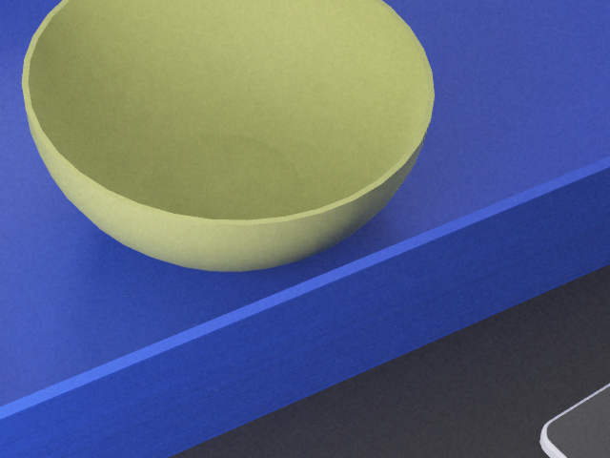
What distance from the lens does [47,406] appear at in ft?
2.807

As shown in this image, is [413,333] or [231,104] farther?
[231,104]

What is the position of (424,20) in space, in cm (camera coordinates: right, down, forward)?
(6.7, -11.6, 115.1)

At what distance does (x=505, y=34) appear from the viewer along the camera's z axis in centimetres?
114.6

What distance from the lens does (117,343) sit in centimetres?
97.1

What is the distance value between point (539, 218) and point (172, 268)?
0.593 feet

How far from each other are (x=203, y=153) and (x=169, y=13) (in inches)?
2.96

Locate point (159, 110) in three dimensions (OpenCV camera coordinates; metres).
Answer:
(-0.075, -0.062, 1.069)

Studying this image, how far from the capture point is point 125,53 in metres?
1.061

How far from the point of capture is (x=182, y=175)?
3.435ft

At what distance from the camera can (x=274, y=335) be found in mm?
912

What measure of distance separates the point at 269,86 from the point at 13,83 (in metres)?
0.137

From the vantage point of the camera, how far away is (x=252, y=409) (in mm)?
941

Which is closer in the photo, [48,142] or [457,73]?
[48,142]

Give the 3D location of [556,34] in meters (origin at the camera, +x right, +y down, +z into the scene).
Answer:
(0.140, -0.108, 1.149)

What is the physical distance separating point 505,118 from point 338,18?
11.0cm

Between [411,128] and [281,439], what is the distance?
17.3 cm

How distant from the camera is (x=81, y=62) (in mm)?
1042

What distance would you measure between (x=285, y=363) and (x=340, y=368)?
0.126 ft

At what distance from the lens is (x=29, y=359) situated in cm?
96.1
